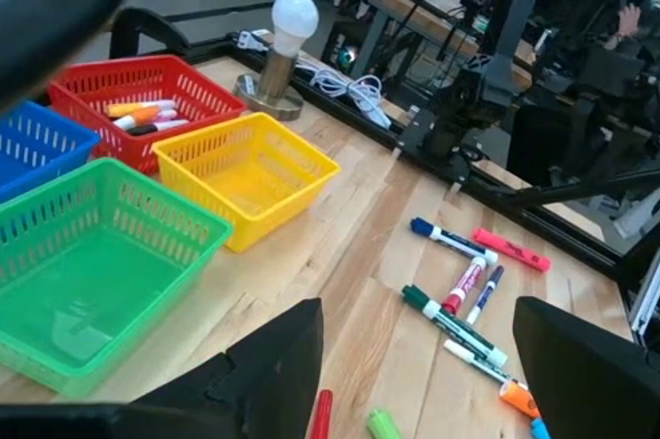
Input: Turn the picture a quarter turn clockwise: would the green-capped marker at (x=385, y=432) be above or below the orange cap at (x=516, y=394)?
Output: above
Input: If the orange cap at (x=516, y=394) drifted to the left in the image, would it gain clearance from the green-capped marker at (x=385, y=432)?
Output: no
